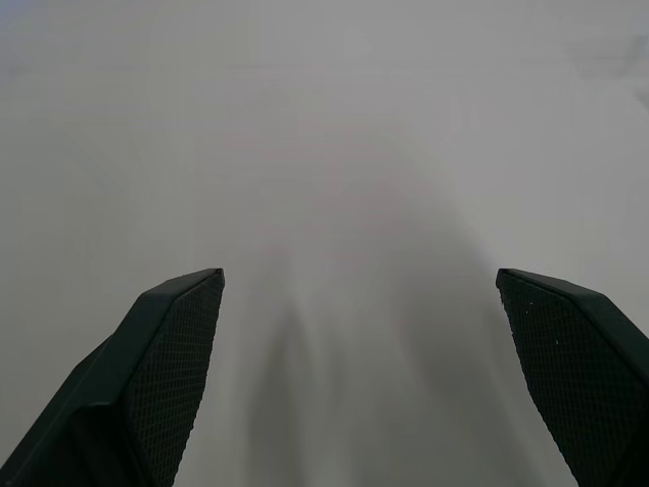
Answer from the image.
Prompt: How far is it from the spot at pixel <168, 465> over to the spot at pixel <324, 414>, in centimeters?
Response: 6.9 centimeters

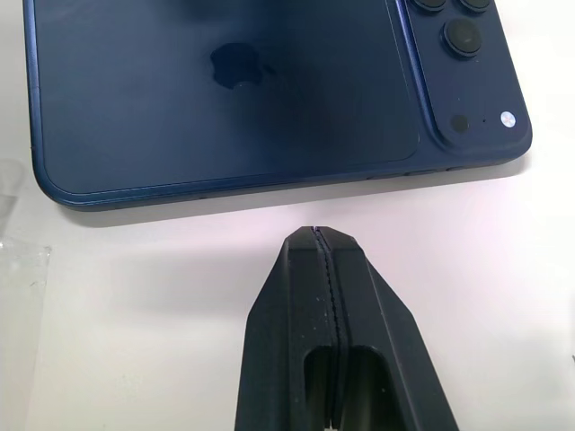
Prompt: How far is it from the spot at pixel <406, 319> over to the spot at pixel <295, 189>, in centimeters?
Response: 6.6 centimeters

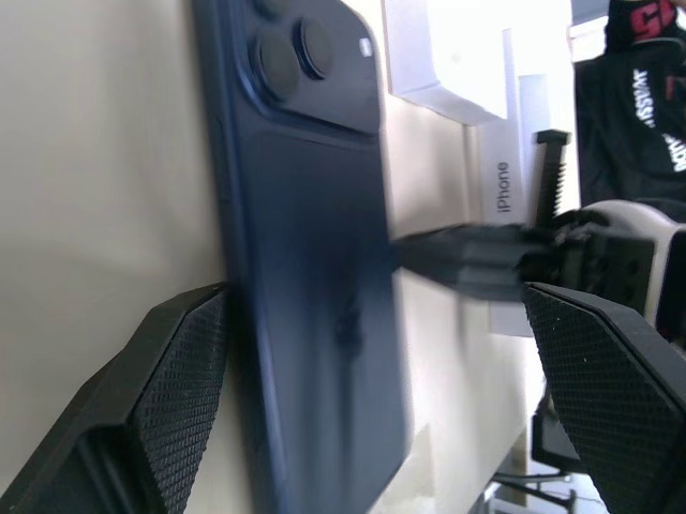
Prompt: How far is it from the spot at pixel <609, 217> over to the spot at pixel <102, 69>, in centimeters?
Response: 19.2 centimeters

